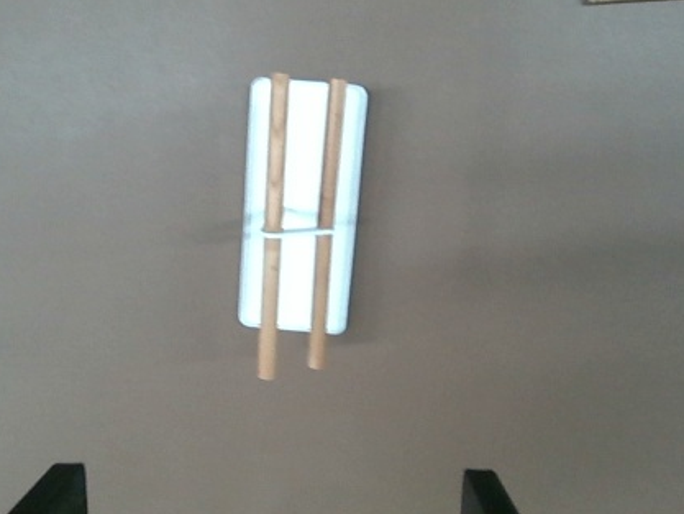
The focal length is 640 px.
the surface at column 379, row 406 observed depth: 664 mm
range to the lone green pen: Lone green pen not found
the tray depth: 570 mm
